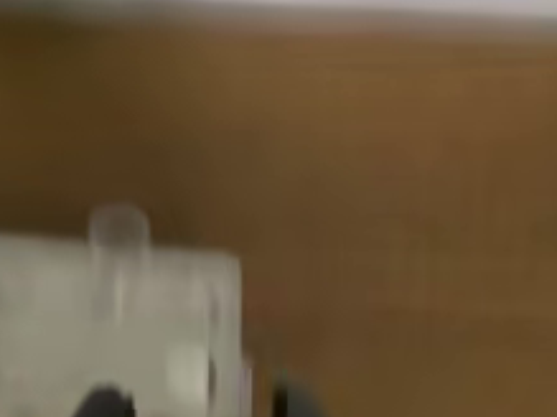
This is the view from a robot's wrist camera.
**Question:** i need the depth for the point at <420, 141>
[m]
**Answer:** 0.42 meters

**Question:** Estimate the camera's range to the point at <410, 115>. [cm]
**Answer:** 42 centimeters

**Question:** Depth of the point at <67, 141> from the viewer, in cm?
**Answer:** 37 centimeters

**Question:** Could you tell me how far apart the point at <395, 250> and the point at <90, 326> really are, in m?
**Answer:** 0.17 meters

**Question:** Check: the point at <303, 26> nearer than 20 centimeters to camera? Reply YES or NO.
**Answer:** NO

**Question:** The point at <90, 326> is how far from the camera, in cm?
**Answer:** 27 centimeters

